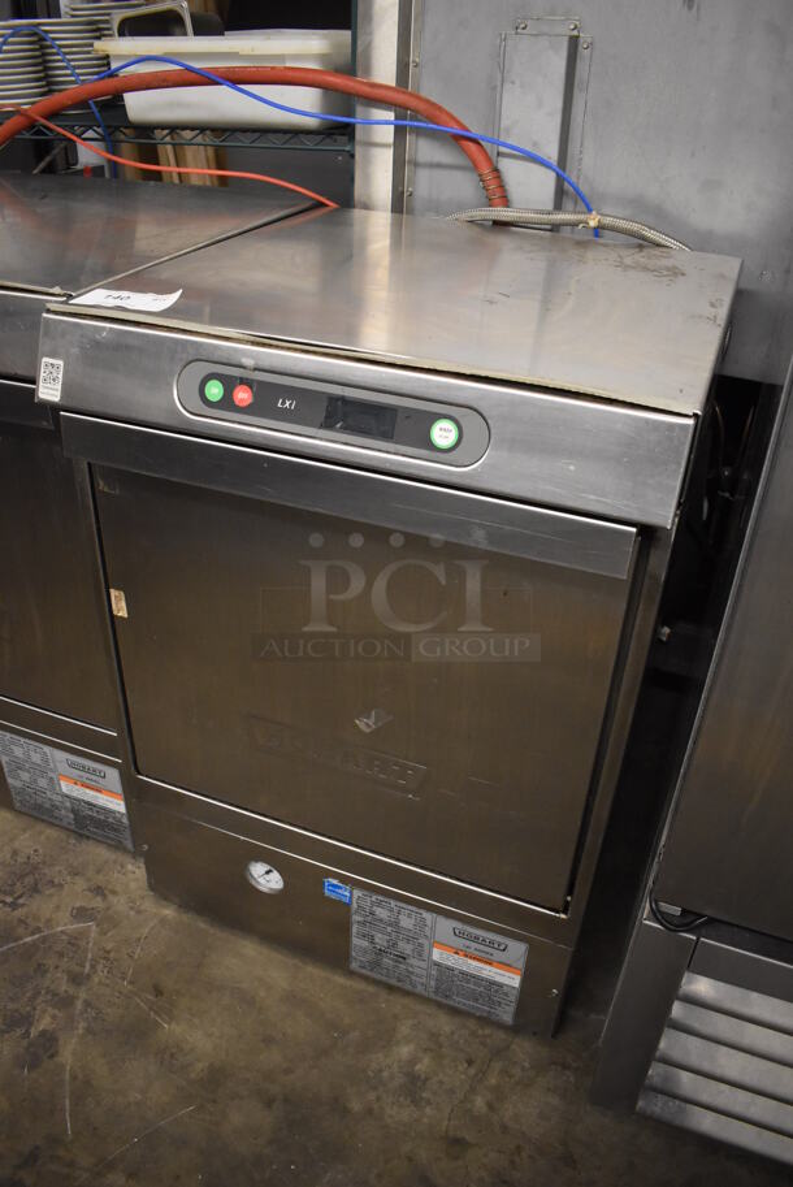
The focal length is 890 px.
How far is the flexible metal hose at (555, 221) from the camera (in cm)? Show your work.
Edges: (450, 215), (686, 246)
Physical size ~ 34.4 cm
Apparent size = sqrt((686 - 450)**2 + (246 - 215)**2) = 238 px
Depth = focal length * physical size / apparent size = 890 * 34.4 / 238 = 128.6 cm
